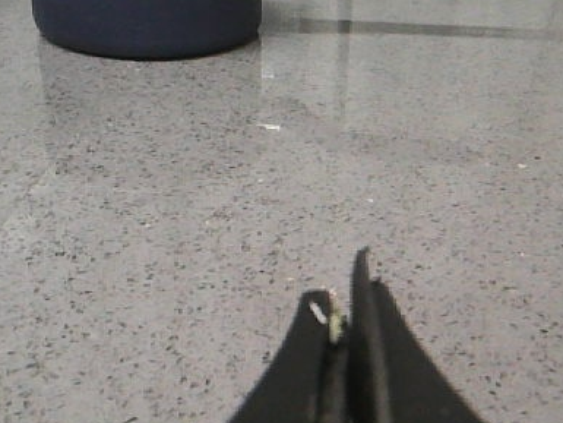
Measured from the camera, the point at (32, 28) is 51.5 cm away.
Looking at the point at (233, 208) and the point at (307, 87), what sits nearer the lens is the point at (233, 208).
Depth-wise, of the point at (454, 401) and the point at (24, 331), the nearer is the point at (454, 401).
Along the camera's viewing axis, the point at (351, 196) is 32.1 cm out.
The point at (32, 79) has a depth from the camera of 43.2 cm.
